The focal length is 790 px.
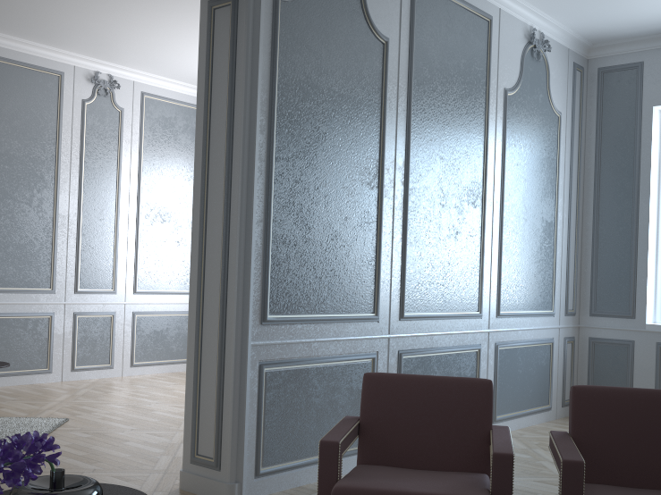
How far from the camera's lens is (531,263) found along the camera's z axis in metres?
5.27

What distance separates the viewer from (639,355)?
218 inches

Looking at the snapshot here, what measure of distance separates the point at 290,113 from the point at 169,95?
431cm

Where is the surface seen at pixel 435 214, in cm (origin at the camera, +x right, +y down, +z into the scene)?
(58, -18, 439)

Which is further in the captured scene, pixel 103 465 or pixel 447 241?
pixel 447 241

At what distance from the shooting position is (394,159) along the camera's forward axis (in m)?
4.11

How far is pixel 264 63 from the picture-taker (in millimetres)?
3403

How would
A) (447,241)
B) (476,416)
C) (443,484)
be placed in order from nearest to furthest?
(443,484) < (476,416) < (447,241)

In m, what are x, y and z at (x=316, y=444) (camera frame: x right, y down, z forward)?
(-0.07, 0.91, 3.65)

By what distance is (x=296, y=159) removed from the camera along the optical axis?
3.55 meters

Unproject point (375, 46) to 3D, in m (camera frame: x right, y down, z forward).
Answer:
(0.22, -1.00, 3.98)

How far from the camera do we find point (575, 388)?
2.57 metres

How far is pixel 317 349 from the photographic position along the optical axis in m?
3.66

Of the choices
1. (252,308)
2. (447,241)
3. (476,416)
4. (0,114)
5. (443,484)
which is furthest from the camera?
(0,114)

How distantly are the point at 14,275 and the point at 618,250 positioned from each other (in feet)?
15.3

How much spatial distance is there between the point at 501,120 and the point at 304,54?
180cm

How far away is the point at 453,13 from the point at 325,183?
1502 millimetres

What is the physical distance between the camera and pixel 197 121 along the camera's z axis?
3532 millimetres

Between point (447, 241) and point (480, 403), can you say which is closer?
point (480, 403)

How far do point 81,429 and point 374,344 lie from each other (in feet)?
6.36

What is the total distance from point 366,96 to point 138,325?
4118 millimetres

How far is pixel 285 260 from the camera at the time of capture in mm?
3502

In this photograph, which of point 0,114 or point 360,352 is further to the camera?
point 0,114
